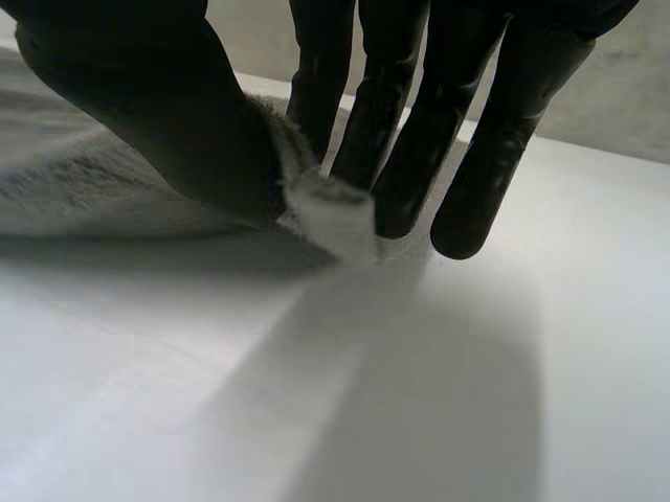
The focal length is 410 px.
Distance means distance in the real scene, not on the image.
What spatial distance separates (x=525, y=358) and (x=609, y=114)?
408mm

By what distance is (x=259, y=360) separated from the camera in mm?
249

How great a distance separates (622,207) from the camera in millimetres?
410

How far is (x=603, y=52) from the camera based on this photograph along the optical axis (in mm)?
486

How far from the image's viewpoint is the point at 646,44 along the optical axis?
466mm

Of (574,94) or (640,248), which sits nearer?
(640,248)

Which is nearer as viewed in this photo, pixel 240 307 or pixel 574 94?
pixel 240 307

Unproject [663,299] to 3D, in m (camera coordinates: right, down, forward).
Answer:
(0.252, 0.040, 0.310)

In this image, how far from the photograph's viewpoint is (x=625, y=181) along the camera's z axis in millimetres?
455

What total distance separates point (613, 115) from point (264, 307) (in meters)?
0.50

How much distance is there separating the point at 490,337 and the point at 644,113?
413 millimetres

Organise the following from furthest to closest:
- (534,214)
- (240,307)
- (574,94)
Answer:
(574,94) > (534,214) > (240,307)

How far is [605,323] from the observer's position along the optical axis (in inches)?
11.33

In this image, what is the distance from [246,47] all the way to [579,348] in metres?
0.66

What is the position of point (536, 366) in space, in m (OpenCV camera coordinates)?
(0.129, 0.075, 0.257)

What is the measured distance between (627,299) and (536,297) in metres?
0.07

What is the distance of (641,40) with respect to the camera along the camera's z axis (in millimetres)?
466

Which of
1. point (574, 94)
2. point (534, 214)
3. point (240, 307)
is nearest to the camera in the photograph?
point (240, 307)

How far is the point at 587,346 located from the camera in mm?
271

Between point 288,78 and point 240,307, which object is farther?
point 288,78

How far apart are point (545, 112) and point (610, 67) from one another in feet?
0.27

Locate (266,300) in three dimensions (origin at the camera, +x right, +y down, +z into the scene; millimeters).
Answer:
(-45, 37, 284)

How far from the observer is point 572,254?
34.6cm
